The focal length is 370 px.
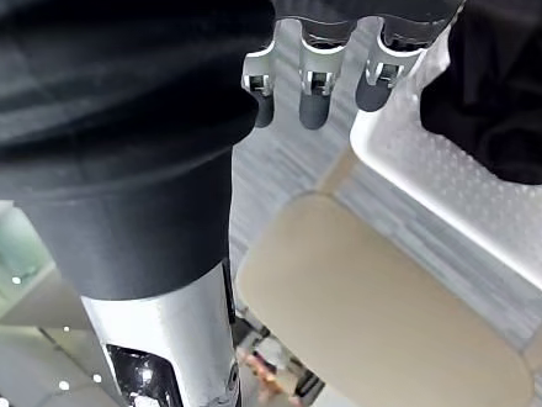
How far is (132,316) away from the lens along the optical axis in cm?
7.2

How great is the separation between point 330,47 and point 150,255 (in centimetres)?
10.6

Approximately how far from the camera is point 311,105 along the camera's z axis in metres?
0.166

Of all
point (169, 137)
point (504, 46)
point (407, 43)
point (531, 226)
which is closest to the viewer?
point (169, 137)

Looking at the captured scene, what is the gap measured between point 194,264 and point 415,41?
9.3 cm

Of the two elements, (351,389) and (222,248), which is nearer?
(222,248)

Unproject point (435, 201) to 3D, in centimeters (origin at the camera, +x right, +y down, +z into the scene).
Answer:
(16.0, -0.1, 36.7)

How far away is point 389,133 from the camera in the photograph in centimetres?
36.3

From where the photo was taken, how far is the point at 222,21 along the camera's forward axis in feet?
0.203

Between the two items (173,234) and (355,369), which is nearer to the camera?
(173,234)

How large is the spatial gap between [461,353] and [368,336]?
0.115 metres

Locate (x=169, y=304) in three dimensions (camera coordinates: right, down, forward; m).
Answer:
(-0.020, 0.020, 0.073)

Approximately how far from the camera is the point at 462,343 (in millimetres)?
476

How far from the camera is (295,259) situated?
49.3 centimetres

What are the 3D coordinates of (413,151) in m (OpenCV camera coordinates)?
(0.136, -0.050, 0.363)

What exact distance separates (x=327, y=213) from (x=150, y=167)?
1.490ft

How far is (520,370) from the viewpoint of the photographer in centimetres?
46.6

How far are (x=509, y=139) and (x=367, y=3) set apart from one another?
0.283m

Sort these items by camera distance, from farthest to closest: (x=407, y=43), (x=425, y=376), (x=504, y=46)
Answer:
(x=425, y=376) > (x=504, y=46) > (x=407, y=43)

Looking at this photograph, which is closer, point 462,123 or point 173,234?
point 173,234

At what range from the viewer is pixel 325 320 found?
49.2 centimetres

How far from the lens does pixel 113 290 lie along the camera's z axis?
0.070 metres

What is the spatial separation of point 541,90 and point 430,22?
239 millimetres
